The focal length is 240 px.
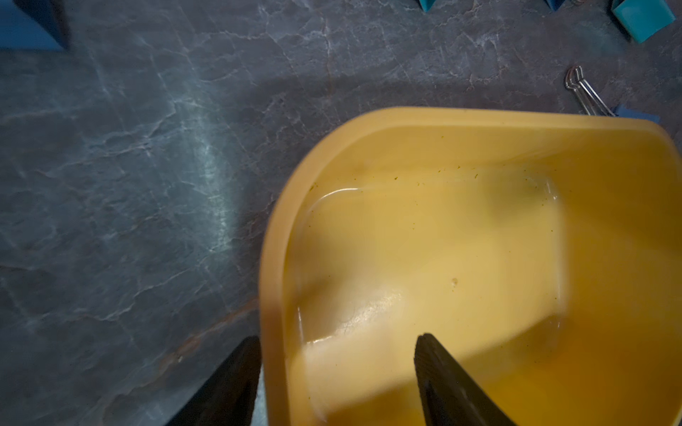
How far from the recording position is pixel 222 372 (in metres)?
0.074

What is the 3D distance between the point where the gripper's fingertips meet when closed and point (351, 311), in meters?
0.042

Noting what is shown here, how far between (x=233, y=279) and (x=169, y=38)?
0.361 feet

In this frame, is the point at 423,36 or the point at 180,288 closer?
the point at 180,288

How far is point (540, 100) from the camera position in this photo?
0.197 m

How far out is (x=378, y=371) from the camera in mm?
141

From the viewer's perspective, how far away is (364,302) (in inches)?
5.46

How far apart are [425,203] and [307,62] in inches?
4.09

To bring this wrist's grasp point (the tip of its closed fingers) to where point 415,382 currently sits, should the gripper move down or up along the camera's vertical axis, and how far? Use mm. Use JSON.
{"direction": "down", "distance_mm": 50}

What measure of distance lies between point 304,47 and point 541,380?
10.25 inches

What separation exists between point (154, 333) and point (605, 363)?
27.9 centimetres

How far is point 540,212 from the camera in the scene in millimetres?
186

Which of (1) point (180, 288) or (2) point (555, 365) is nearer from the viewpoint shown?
(1) point (180, 288)

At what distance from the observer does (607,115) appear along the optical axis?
22.9 cm

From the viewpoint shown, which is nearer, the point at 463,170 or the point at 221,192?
the point at 221,192

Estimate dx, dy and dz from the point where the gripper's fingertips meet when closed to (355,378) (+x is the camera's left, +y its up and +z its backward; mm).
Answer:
(-10, -39, -41)

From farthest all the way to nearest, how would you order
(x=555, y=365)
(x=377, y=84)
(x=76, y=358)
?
1. (x=555, y=365)
2. (x=377, y=84)
3. (x=76, y=358)

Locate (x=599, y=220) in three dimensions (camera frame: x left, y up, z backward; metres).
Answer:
(-0.187, -0.006, -0.171)

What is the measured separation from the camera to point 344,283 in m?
0.136

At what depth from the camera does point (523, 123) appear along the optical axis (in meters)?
0.091

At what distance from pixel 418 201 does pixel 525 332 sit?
133 mm

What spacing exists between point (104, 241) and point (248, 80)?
9.4 centimetres

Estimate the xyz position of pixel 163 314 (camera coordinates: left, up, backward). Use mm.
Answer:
(80, -44, -109)

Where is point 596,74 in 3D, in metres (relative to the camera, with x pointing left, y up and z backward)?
(-0.243, 0.120, -0.224)

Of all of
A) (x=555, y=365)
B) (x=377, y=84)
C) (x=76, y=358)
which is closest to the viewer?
(x=76, y=358)

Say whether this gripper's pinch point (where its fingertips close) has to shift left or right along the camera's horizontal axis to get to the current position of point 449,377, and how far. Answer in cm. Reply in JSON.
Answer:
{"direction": "right", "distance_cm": 3.3}

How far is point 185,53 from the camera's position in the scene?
112 millimetres
